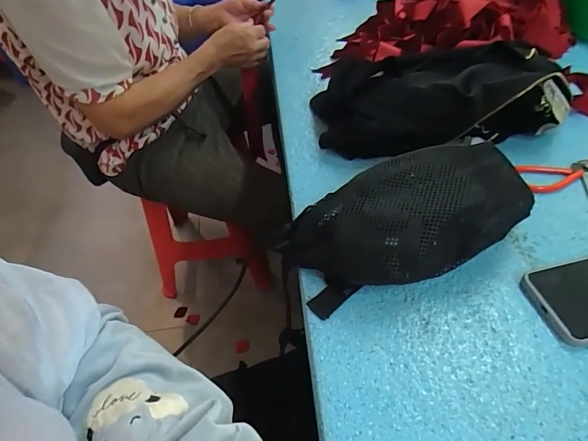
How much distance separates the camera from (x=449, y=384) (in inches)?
12.31

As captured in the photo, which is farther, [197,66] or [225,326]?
[225,326]

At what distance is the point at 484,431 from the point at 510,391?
0.042 meters

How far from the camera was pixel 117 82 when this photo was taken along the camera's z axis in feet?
2.000

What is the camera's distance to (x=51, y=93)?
67.0cm

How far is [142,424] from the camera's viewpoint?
0.247 meters

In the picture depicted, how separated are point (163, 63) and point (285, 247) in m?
0.527

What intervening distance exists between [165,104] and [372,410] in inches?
22.80

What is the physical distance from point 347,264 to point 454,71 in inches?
12.62

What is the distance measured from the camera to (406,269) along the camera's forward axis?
33.1 cm

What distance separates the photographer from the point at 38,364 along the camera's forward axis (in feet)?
0.812

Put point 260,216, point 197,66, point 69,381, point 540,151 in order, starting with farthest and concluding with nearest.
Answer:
point 260,216 > point 197,66 > point 540,151 > point 69,381

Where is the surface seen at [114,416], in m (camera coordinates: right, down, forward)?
(-0.122, 0.133, 0.255)

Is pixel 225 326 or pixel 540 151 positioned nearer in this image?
pixel 540 151

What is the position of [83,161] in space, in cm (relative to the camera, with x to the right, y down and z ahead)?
(-46.3, -13.0, 83.7)

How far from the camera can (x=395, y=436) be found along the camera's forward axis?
28.8 cm

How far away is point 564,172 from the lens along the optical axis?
472 mm

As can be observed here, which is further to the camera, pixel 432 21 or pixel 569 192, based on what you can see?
pixel 432 21

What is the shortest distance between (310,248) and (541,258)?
0.813 feet

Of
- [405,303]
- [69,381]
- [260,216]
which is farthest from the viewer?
[260,216]

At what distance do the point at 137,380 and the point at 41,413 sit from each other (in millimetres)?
63

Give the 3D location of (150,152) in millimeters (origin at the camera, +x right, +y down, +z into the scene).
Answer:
(-286, -136, 756)

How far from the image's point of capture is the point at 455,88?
48.6 centimetres
